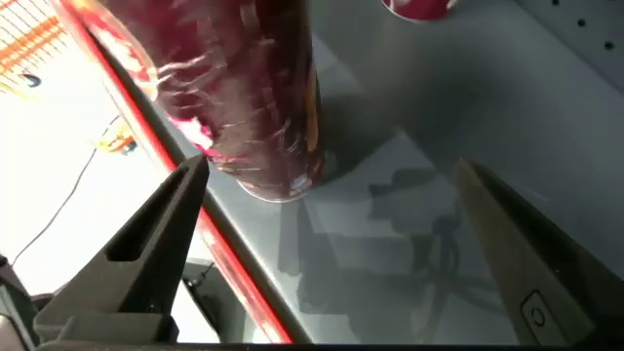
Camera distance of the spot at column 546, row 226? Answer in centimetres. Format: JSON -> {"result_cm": 8.5}
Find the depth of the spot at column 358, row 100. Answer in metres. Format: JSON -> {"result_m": 0.260}
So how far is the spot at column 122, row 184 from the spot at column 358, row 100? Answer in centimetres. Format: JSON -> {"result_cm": 132.1}
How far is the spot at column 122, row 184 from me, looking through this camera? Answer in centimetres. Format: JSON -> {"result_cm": 130.3}
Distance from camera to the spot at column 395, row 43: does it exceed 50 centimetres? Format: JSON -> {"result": false}
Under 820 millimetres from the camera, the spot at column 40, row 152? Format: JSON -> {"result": false}
